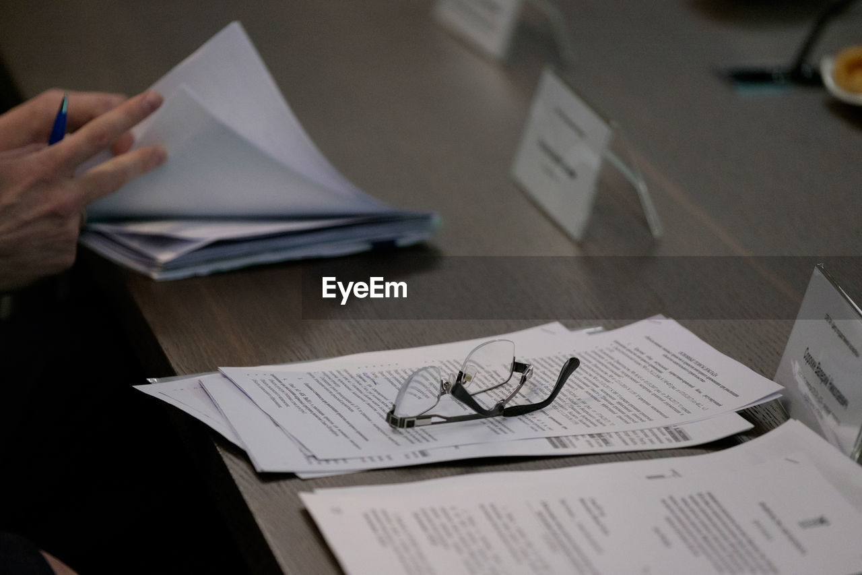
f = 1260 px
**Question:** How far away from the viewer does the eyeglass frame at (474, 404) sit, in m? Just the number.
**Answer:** 0.691

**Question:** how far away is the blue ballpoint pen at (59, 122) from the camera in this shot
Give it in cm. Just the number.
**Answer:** 86.2

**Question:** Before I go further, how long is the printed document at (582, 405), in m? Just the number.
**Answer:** 0.292

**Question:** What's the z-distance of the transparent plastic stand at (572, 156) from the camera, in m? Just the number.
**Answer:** 0.958

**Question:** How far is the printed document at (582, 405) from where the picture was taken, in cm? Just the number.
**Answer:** 72.5

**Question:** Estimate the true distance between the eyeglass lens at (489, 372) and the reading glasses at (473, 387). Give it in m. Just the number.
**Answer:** 0.020

